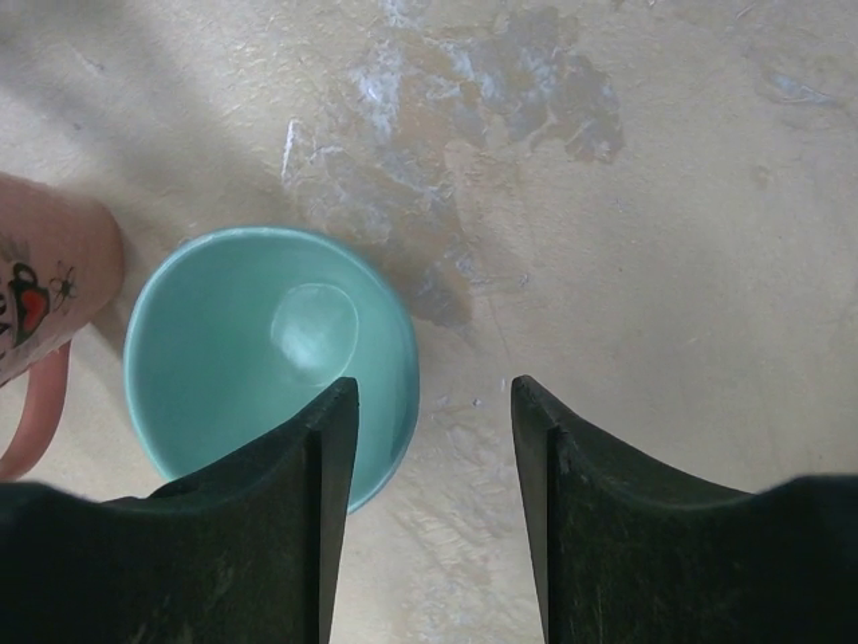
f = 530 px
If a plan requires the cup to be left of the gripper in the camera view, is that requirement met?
Yes.
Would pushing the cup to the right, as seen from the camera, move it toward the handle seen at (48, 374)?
No.
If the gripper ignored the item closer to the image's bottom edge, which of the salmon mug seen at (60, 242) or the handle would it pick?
The salmon mug.
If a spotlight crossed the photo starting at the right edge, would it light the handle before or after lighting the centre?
After.
